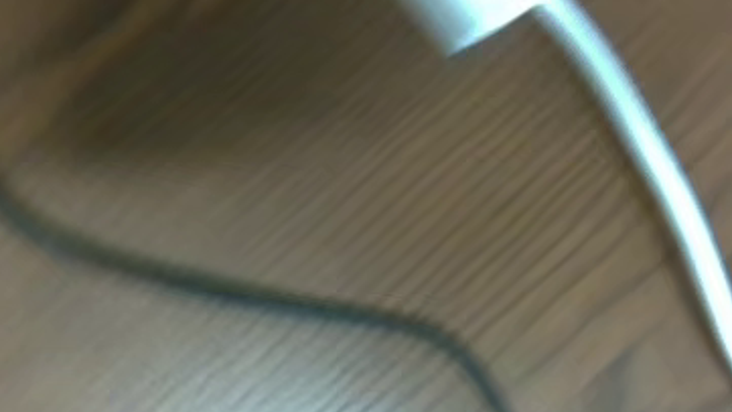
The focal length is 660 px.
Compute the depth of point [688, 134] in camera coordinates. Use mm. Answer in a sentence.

I'd estimate 243 mm.

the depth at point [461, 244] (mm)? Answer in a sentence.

The depth is 226 mm.

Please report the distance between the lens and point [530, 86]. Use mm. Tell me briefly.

Close to 232 mm.

